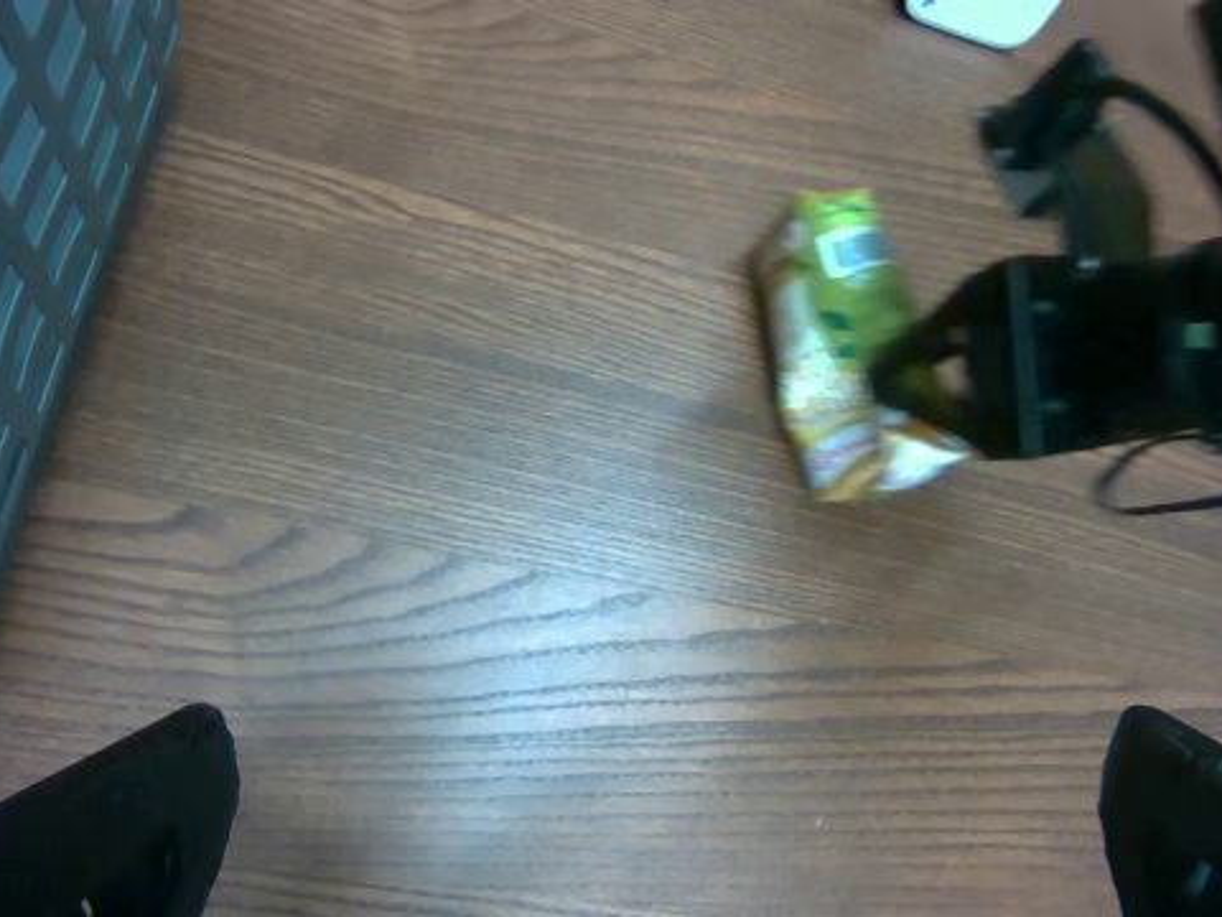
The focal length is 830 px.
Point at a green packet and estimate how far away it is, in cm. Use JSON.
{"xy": [841, 309], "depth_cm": 36.1}
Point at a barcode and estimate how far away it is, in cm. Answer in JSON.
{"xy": [851, 245], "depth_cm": 36.8}
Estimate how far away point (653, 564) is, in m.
0.354
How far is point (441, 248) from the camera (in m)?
0.369
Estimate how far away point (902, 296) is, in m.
0.372
